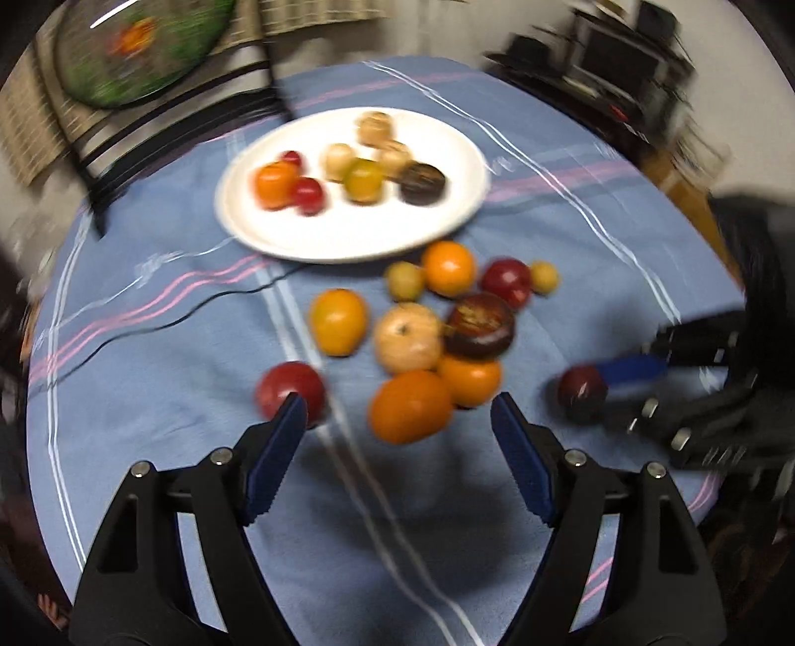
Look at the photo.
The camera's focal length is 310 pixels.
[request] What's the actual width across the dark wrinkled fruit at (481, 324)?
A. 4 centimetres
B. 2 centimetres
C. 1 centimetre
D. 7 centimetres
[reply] A
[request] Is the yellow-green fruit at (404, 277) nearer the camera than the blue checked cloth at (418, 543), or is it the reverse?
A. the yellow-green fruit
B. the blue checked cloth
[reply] B
